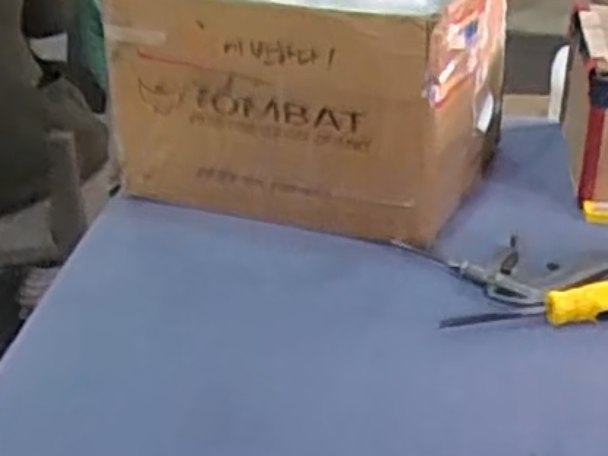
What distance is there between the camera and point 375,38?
69.0 centimetres

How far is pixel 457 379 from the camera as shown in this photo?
63.6 cm

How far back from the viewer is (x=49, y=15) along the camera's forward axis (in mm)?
1627

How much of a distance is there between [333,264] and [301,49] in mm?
175

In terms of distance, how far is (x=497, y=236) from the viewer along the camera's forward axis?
2.597 ft

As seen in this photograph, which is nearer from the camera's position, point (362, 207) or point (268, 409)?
point (268, 409)

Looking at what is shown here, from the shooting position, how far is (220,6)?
0.740m

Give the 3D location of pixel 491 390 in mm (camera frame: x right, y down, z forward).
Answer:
(123, 107, 624)

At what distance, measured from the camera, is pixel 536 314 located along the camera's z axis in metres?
0.688

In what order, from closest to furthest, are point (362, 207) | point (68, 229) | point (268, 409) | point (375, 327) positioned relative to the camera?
point (268, 409) → point (375, 327) → point (362, 207) → point (68, 229)

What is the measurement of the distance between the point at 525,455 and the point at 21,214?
112.1cm

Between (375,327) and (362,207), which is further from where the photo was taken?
(362,207)

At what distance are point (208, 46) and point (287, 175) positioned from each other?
123mm

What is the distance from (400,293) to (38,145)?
2.875 feet

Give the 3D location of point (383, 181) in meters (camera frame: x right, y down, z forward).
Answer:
(0.063, -0.038, 0.758)

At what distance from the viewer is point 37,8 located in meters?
1.597

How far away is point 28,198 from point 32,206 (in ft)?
0.044

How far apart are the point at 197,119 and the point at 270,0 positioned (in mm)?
131

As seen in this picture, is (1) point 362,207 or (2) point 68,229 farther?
(2) point 68,229

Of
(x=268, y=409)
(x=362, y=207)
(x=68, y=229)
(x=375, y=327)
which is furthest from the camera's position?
(x=68, y=229)

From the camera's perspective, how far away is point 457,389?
62.8 cm

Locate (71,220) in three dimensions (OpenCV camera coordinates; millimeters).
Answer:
(-370, -12, 1542)

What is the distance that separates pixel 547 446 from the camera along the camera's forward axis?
57.9cm
